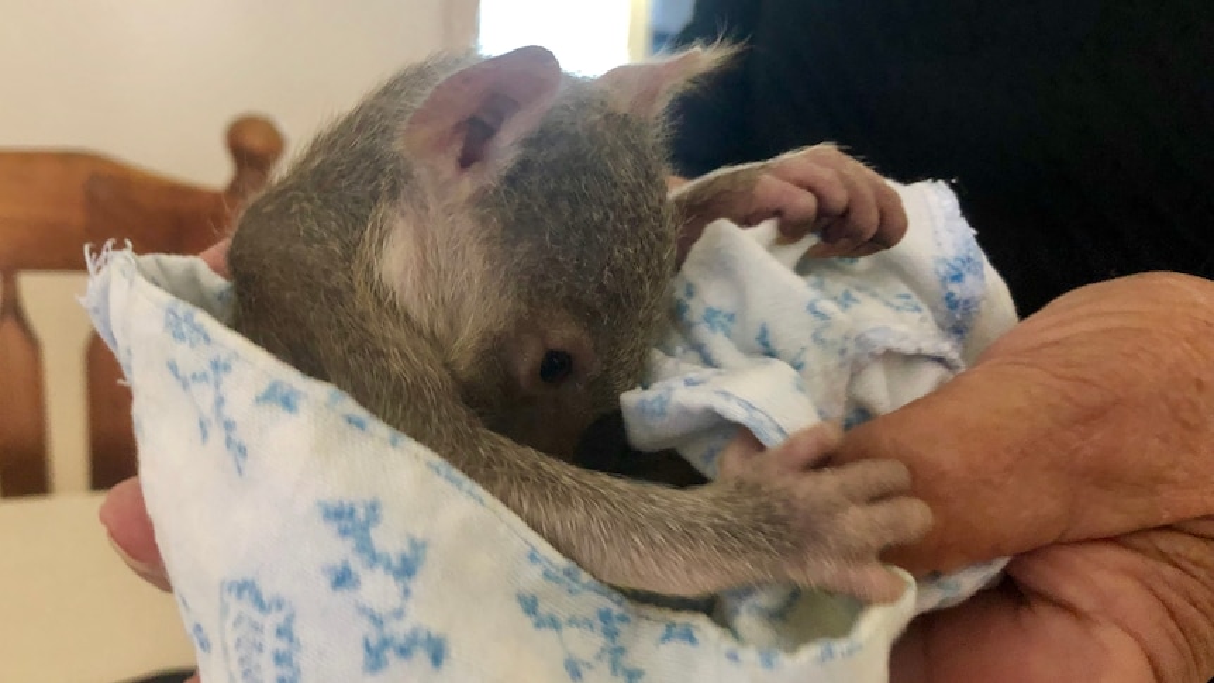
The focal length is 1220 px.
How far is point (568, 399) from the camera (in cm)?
20.9
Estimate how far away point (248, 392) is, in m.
0.162
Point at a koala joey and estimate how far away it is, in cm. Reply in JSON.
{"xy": [544, 317], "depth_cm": 20.7}
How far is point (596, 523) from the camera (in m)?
0.167
